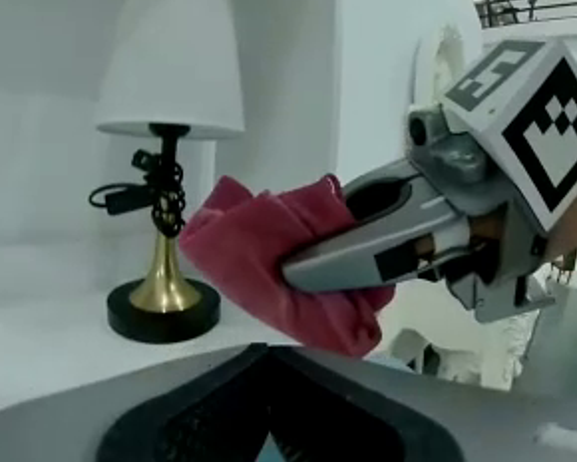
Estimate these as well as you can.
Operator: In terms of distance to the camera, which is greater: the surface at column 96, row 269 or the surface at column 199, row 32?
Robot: the surface at column 96, row 269
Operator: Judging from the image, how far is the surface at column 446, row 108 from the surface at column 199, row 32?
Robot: ~21.1 centimeters
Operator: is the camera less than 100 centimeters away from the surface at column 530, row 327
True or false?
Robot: True.
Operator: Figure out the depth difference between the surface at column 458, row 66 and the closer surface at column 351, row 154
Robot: Around 38.2 centimeters deeper.
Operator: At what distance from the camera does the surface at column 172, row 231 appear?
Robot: I'd estimate 30.4 centimeters.
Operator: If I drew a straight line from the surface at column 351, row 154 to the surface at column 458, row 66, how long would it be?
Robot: Straight line: 86.6 centimeters.
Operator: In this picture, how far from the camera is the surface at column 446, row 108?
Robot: 15.3 centimeters, roughly.
